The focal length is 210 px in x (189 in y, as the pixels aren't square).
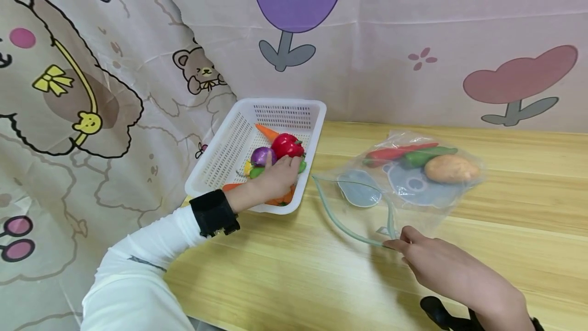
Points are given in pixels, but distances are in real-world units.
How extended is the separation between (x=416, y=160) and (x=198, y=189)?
508 millimetres

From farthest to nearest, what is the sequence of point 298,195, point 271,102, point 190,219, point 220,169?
point 271,102 > point 220,169 > point 298,195 > point 190,219

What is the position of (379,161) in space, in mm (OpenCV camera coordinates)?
(211, -12, 498)

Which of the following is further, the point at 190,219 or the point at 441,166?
the point at 441,166

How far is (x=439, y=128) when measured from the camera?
56.3 centimetres

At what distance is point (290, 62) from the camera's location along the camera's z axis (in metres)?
0.46

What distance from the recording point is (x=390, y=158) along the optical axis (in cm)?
49.1

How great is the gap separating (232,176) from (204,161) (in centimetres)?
9.9

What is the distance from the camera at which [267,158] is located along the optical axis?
44.6cm

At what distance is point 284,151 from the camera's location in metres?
0.50

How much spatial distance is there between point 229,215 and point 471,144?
569 mm

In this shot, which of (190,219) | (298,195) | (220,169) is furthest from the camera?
(220,169)

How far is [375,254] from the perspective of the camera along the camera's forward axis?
1.378 ft

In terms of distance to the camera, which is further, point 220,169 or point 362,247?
point 220,169

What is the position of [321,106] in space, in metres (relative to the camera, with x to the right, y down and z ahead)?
(0.080, -0.172, 0.548)

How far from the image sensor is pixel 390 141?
20.70 inches

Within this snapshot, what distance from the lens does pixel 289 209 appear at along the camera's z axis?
40.6 centimetres

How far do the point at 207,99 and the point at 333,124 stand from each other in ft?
1.24

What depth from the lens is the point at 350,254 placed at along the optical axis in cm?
42.7

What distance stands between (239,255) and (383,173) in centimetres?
39.3

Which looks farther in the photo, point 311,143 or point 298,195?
point 311,143

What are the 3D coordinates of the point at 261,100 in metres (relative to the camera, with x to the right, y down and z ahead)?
(-0.087, -0.211, 0.613)

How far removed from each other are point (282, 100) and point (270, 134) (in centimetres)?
10.9
